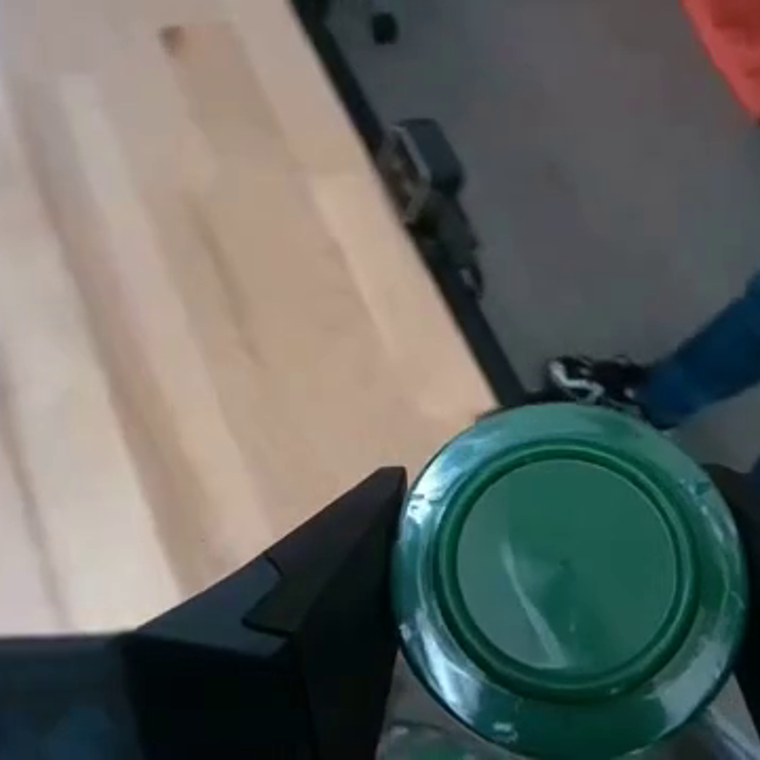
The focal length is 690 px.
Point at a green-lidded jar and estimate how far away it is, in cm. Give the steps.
Pixel: (568, 568)
Endpoints: (393, 581), (746, 581)
Apparent size = 746 − 393 = 353 px
Physical size ≈ 4.2 cm
Distance from the camera = focal length × physical size / apparent size = 690 × 4.2 / 353 = 8.2 cm
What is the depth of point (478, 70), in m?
1.708
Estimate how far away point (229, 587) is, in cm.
6.6
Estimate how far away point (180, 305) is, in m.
0.358
